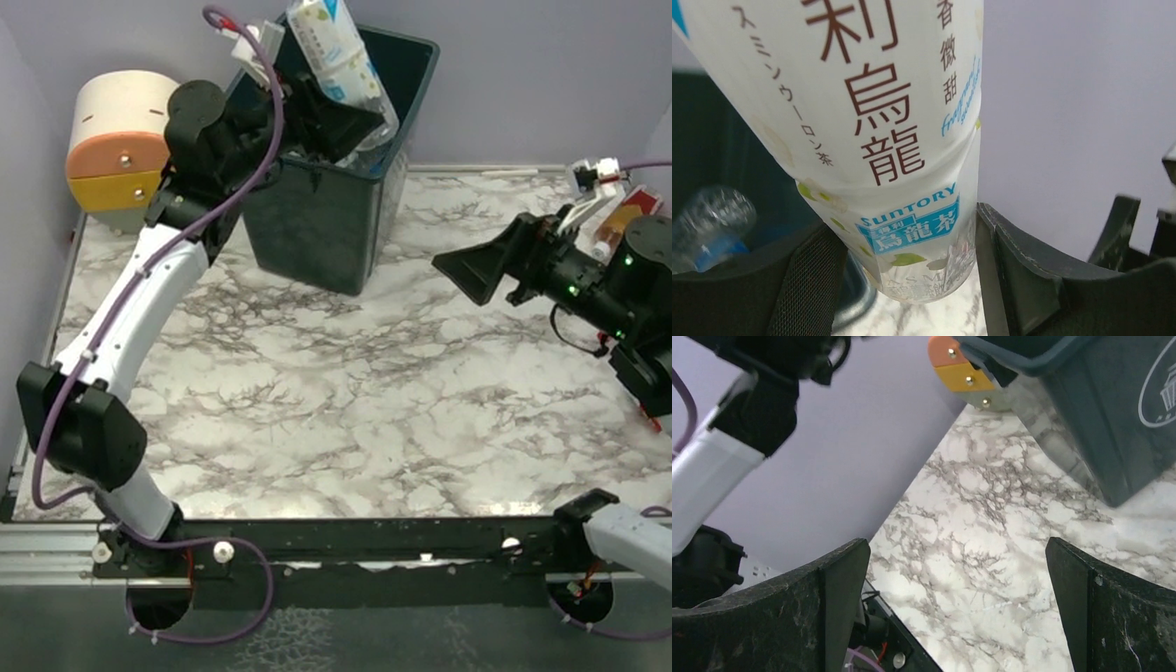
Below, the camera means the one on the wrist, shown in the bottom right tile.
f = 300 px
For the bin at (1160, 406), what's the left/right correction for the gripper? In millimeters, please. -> Something like 243 mm to the right.
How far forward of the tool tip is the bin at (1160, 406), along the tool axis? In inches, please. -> Roughly 9.6 in.
